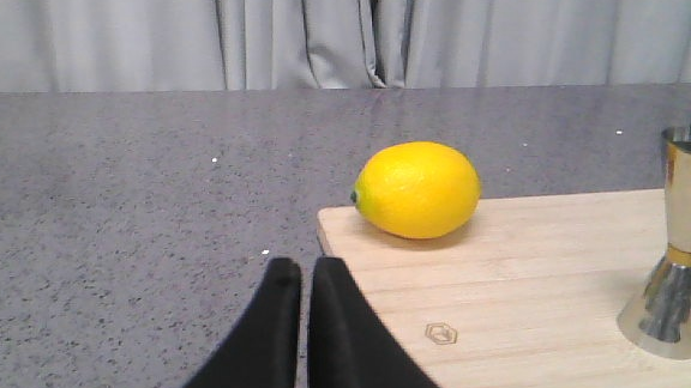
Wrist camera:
Query: How far is the steel jigger at (655, 322) located from the lemon at (418, 188)?
A) 14.3 cm
B) 6.7 cm
Result: A
Query: From this photo, how wide is the lemon?
A) 7.8 cm
B) 16.3 cm
C) 3.7 cm
Result: A
Query: Which one is more distant from the lens: the lemon or the steel jigger?
A) the lemon
B) the steel jigger
Result: A
